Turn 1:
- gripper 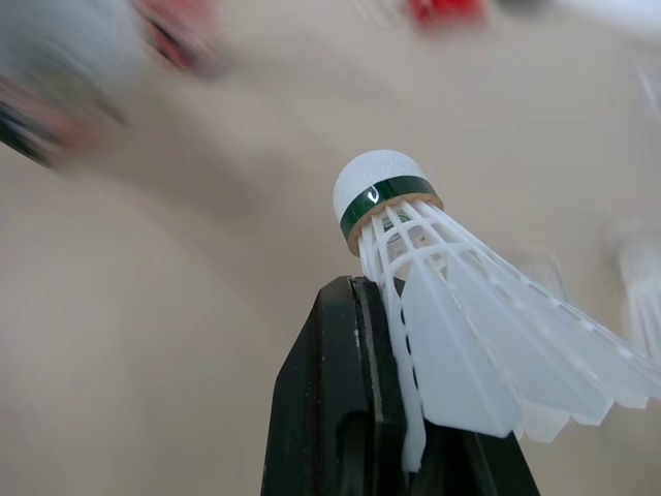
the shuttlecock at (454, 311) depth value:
6.6 centimeters
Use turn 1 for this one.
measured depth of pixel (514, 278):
7.4 centimeters
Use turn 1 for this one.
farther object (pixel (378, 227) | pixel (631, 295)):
pixel (631, 295)
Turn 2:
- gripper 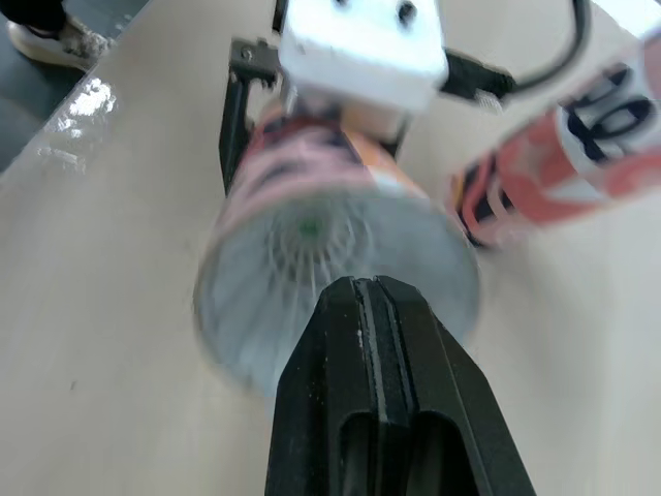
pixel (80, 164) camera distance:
19.8 centimeters
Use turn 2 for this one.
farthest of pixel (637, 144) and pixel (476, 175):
pixel (476, 175)
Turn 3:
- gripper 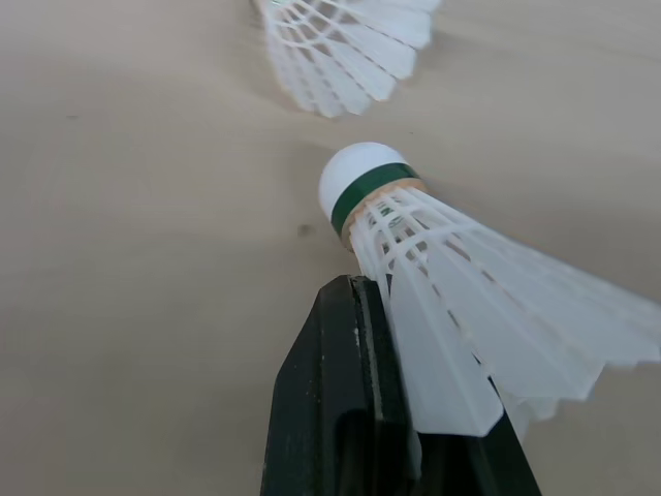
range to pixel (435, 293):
7.2 centimeters
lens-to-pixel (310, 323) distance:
7.4 centimeters
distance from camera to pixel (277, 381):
6.3 centimeters
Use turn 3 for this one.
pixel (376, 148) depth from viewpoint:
10.3 centimeters
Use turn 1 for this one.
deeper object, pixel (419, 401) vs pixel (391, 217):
pixel (391, 217)
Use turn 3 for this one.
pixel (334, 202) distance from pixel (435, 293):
3.8 centimeters
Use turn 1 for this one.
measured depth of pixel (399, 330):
6.7 centimeters
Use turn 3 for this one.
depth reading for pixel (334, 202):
10.0 centimeters
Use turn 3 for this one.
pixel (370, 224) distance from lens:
9.7 centimeters
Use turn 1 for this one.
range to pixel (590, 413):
6.4 centimeters
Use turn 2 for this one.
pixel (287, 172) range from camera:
9.9 centimeters
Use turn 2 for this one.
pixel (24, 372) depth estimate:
16.4 centimeters
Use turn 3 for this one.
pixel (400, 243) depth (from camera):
8.5 centimeters
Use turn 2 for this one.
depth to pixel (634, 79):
16.7 centimeters
